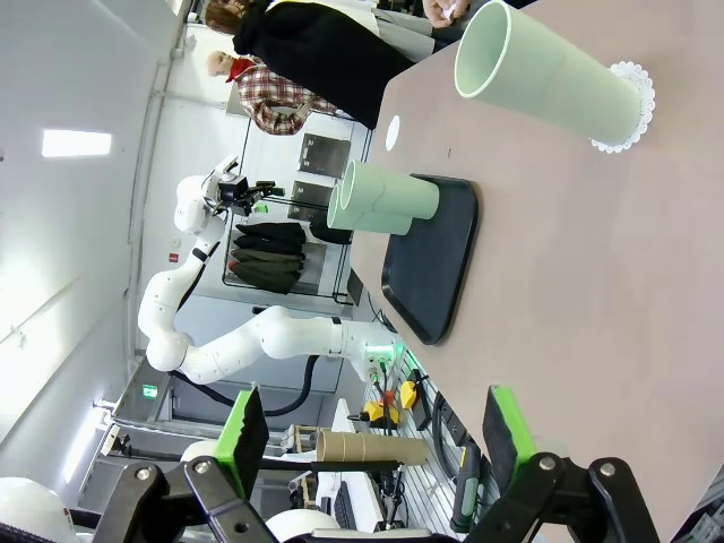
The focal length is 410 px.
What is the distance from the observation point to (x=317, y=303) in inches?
186.38

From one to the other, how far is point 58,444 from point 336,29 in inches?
138.07

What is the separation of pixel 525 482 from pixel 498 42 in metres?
0.35

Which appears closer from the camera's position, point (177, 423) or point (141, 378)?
point (177, 423)

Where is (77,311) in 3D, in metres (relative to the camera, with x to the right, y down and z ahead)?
(-2.430, 0.214, 2.875)

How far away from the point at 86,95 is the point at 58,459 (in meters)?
2.88

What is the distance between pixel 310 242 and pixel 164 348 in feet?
12.51

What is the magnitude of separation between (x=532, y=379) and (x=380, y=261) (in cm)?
61.0

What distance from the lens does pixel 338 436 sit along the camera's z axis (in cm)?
86.5

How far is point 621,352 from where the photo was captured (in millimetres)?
295

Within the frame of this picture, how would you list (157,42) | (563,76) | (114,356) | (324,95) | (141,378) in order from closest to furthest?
(563,76) < (324,95) < (157,42) < (114,356) < (141,378)

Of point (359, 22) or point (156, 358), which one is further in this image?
point (359, 22)

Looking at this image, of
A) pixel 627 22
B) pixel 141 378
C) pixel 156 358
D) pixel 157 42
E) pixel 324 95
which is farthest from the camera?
pixel 141 378

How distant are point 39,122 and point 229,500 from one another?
295.2 cm

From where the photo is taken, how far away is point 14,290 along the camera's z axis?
193.4 centimetres

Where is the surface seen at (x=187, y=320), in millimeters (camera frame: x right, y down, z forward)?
(-1930, 374, 4178)

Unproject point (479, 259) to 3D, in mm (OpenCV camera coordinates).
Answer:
(157, -37, 547)

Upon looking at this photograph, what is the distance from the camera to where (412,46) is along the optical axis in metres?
1.80

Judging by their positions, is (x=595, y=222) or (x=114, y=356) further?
(x=114, y=356)

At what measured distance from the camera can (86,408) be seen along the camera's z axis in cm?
307.4

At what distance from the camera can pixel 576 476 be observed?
9.0 cm

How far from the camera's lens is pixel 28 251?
2.07 metres

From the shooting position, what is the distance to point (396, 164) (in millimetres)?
966
